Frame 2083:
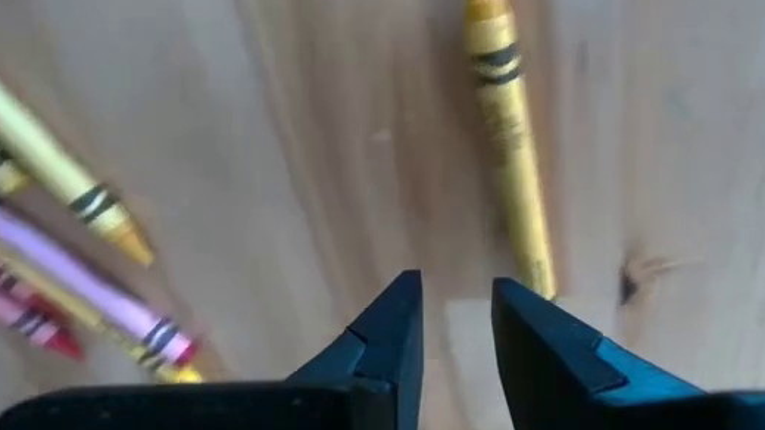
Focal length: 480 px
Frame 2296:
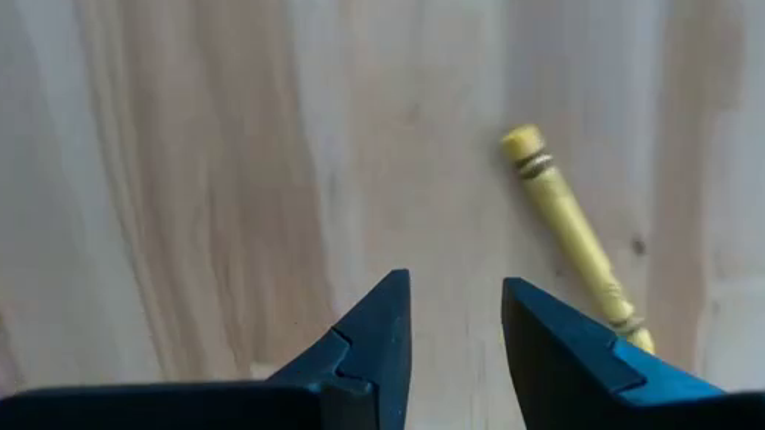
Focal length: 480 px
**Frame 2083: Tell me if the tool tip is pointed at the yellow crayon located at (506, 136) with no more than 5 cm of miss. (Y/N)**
Y

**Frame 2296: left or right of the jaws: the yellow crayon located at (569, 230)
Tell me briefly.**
Pretty sure it's right.

